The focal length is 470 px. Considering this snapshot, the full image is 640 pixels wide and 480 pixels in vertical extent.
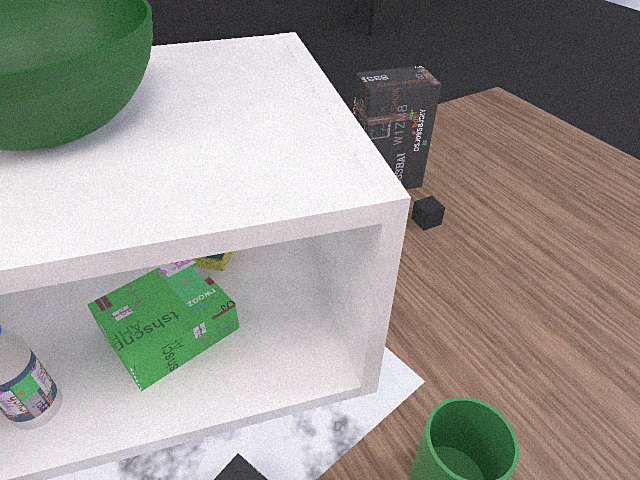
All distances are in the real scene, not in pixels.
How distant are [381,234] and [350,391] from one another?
0.669ft

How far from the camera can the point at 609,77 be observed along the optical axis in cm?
299.7

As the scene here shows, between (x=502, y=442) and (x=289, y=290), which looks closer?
(x=502, y=442)

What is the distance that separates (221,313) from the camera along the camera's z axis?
0.471 meters

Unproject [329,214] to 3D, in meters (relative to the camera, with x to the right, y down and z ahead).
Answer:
(0.006, -0.016, 0.296)

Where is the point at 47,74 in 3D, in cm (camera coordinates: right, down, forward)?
(-15.8, -9.6, 27.1)

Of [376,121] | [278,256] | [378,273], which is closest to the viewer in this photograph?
[378,273]

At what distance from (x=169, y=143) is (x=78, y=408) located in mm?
270

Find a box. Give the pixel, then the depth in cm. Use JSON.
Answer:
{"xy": [399, 117], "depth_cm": 63.3}

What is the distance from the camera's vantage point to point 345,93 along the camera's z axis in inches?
110.27

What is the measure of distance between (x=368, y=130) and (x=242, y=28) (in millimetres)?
2951

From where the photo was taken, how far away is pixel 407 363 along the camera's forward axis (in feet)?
1.633

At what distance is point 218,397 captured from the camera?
44.7 cm

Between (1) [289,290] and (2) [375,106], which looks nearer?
(1) [289,290]

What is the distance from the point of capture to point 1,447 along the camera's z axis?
0.411 m

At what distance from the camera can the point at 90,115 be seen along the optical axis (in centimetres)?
31.5

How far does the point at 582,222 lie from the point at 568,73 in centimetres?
287.0

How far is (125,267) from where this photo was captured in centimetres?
27.8
